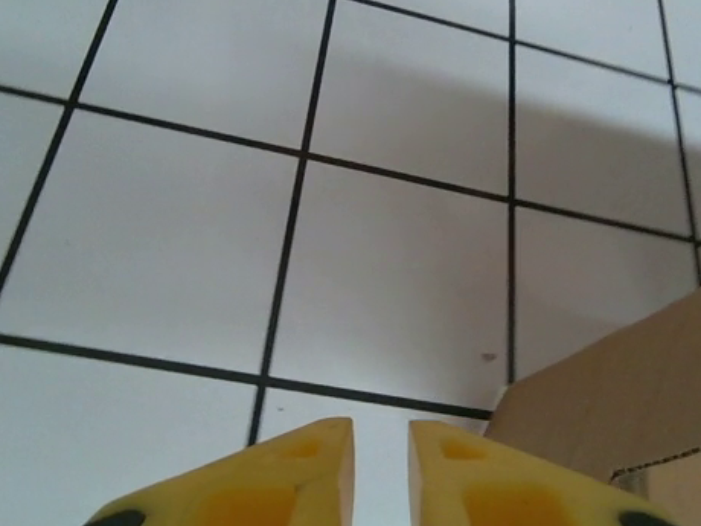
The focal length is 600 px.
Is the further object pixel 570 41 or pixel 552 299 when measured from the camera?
pixel 570 41

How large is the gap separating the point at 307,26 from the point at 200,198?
10.8 cm

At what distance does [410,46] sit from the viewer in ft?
0.99

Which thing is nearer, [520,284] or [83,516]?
[83,516]

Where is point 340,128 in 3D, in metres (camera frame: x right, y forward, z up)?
(-0.004, 0.276, 0.062)

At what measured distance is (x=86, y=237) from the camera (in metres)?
0.23

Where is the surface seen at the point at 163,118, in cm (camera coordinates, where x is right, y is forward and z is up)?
(-8.0, 25.9, 6.3)

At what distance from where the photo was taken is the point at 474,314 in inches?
10.08

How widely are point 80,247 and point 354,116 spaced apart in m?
0.13

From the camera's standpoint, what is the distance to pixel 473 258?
0.27m

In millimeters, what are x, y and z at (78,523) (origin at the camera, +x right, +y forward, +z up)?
(-88, 201, -84)

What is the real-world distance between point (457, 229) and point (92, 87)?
0.560ft

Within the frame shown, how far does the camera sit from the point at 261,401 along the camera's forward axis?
8.90 inches

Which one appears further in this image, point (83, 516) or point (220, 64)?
point (220, 64)

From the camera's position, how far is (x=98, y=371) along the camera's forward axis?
21.9 centimetres

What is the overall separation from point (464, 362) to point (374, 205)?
0.08 m

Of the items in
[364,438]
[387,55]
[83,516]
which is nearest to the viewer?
[83,516]

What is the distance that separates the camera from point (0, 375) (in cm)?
21.2

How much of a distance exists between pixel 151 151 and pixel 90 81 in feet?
0.14

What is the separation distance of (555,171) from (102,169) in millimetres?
207

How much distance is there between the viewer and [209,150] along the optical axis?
258mm

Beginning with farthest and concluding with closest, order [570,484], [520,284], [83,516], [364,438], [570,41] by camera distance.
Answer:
[570,41] → [520,284] → [364,438] → [83,516] → [570,484]

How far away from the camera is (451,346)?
249 mm
